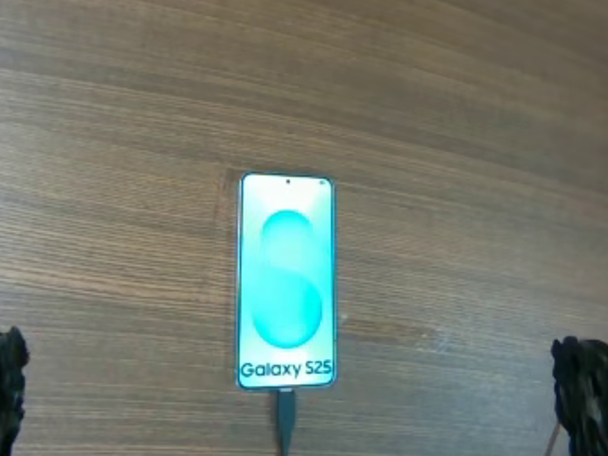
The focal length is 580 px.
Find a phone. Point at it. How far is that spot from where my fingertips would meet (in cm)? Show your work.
Where the fingertips would meet: at (293, 366), depth: about 9.5 cm
Phone: at (285, 281), depth: about 40.3 cm
Ahead = object depth - fingertip depth = 40.3 - 9.5 = 30.8 cm
Right of the fingertips: about -0.9 cm
Down from the fingertips: about 5.0 cm
Total distance = sqrt(ahead^2 + right^2 + down^2) = sqrt(30.8^2 + (-0.9)^2 + 5.0^2) = 31.2 cm
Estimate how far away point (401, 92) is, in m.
0.47
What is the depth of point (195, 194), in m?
0.40
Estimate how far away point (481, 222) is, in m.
0.47
